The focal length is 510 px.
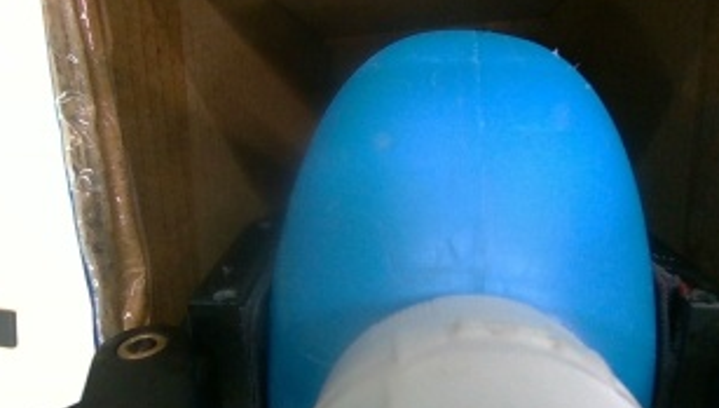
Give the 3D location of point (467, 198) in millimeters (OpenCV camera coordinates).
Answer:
(16, -1, 72)

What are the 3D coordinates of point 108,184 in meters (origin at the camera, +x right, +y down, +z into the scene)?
(-0.037, -0.003, 0.076)

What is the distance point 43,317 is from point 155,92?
25.4 centimetres

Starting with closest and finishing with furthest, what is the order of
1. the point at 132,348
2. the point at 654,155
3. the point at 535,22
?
the point at 132,348
the point at 654,155
the point at 535,22

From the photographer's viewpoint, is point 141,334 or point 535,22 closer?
point 141,334

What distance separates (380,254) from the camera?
73 millimetres

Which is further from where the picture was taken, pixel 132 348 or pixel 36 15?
pixel 36 15

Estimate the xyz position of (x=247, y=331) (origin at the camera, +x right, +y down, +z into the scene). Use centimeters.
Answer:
(-1.6, 1.8, 7.3)

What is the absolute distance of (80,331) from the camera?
28.4 cm

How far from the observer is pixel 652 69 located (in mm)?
114

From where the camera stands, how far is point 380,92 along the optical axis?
0.264 feet

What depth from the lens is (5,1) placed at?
0.261m

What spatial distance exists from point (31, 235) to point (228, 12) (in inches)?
8.85

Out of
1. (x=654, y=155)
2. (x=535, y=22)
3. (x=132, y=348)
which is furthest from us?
(x=535, y=22)

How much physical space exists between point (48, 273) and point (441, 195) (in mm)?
278

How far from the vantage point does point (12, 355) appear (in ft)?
0.956

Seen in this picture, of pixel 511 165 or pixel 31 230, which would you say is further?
pixel 31 230

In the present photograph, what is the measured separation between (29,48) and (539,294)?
28.6cm

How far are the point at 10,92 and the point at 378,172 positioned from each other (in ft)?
0.883

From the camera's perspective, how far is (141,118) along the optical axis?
0.084 m

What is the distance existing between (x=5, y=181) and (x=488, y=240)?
291 millimetres

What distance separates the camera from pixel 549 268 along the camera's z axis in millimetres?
71

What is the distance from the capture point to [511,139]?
0.074 metres
